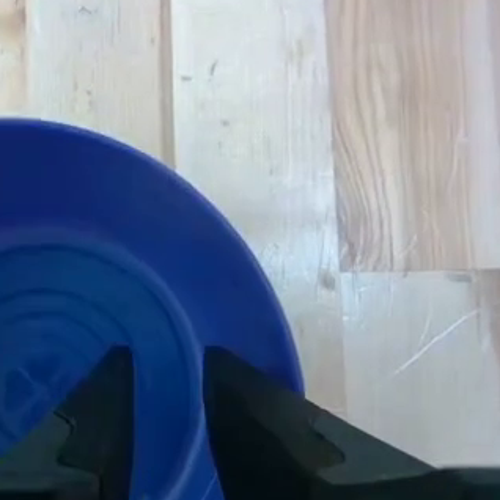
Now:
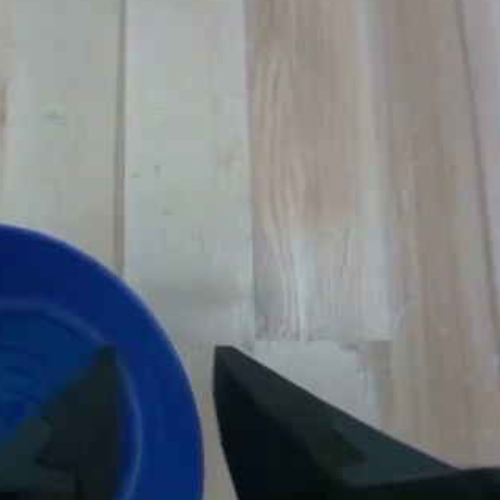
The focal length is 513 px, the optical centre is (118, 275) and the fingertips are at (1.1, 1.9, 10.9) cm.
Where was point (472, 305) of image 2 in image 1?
out of view
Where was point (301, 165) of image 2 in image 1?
[392, 57]
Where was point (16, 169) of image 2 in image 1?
[41, 75]
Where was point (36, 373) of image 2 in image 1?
[78, 316]
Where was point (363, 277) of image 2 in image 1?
[474, 192]
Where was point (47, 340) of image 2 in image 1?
[90, 275]
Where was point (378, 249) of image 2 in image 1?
[492, 157]
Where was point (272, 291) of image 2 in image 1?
[359, 213]
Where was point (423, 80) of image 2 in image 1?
out of view
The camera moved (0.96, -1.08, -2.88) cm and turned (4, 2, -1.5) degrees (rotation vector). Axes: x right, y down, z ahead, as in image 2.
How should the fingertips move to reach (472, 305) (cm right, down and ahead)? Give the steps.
In image 1: out of view, so can't triangulate
Estimated depth ≈ 16.4 cm
Right of the camera ≈ 11.5 cm
Down from the camera ≈ 1.0 cm
From the fingertips = (right, down, depth) - fingertips = (11.5, 1.0, 16.4) - (1.1, 1.9, 10.9) = (10.4, -0.9, 5.5) cm
Between the fingers? no
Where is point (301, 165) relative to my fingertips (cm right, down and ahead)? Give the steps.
In image 1: (392, 57)
Lens distortion: small
Without the rotation = (392, 57) rotated by (-4, -2, 1.5) degrees = (368, 108)
Parallax in x = 368 - 301 = 67 px
Pixels from centre = 368 - 118 = 250 px
Depth = (focal length * move right - pixels from centre * move ahead) / parallax = (513 * 0.96 - 250 * (-2.88)) / 67 = (492.48 - (-720)) / 67 = 1212.48 / 67 = 18.1 cm
Right of the camera = (x - centre x) * depth / focal length = (301 - 118) * 18.1 / 513 = 6.5 cm
Down from the camera = (y - centre y) * depth / focal length = (165 - 275) * 18.1 / 513 = -3.9 cm
From the fingertips = (right, down, depth) - fingertips = (6.5, -3.9, 18.1) - (1.1, 1.9, 10.9) = (5.4, -5.8, 7.2) cm
Between the fingers? no
